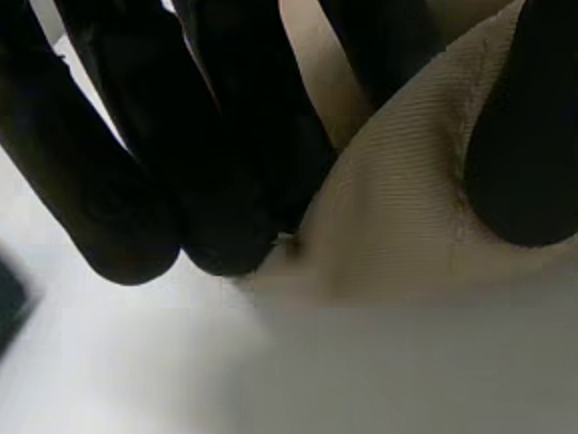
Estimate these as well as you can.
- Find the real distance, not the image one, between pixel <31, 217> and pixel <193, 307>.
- 16.2 cm
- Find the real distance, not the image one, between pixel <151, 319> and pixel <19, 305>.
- 7.5 cm
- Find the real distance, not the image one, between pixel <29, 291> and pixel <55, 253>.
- 1.9 cm
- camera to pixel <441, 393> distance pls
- 13.8 cm
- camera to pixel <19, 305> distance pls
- 26.8 cm
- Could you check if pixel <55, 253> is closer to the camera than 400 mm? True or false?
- True
